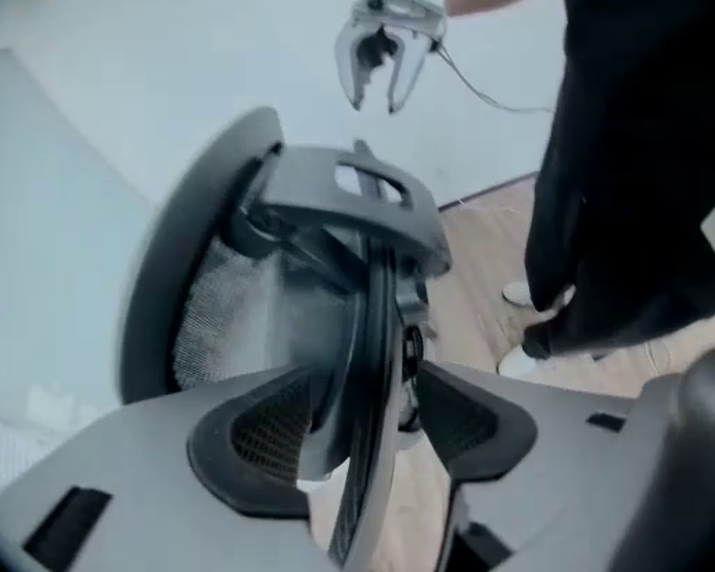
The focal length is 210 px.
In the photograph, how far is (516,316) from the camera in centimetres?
98.4

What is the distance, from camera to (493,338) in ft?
3.253

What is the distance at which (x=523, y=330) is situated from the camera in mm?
941

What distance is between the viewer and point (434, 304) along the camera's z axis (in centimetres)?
119.6

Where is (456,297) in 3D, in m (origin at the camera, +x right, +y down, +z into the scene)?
(0.585, 0.071, 1.162)

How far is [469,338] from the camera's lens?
1.045 meters

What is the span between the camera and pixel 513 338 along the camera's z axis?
948 millimetres

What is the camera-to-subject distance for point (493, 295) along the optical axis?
1.079 meters

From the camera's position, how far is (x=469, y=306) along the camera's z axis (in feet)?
3.653

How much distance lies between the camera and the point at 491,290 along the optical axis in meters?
1.099
